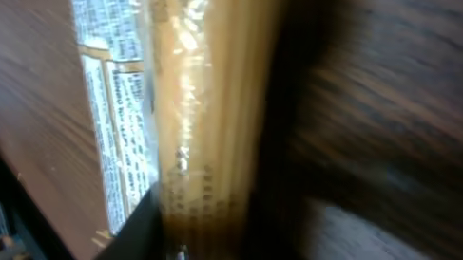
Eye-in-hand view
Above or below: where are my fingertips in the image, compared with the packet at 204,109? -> below
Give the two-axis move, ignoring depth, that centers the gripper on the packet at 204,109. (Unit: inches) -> 0.0 inches to the right and 1.6 inches up
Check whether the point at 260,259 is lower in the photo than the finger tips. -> yes
